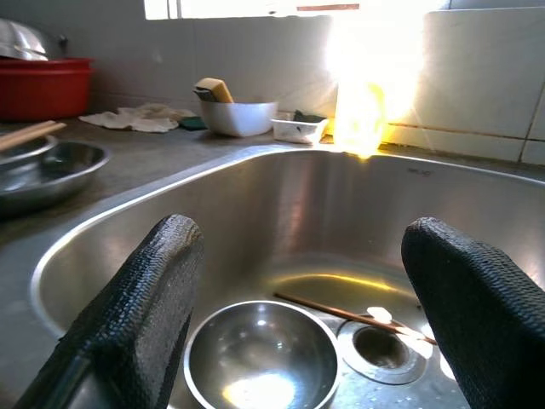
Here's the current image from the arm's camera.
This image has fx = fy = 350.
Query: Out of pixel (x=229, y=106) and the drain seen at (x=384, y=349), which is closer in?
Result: the drain seen at (x=384, y=349)
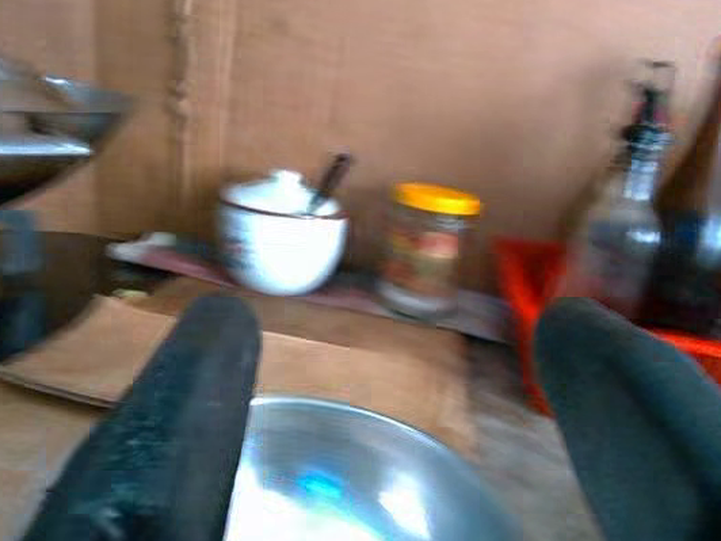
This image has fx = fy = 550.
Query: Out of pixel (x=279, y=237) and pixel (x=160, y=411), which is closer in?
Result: pixel (x=160, y=411)
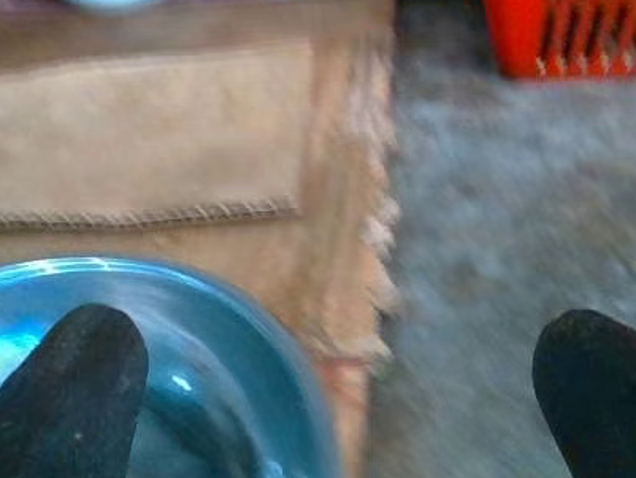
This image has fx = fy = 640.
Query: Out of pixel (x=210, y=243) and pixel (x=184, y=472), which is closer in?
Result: pixel (x=184, y=472)
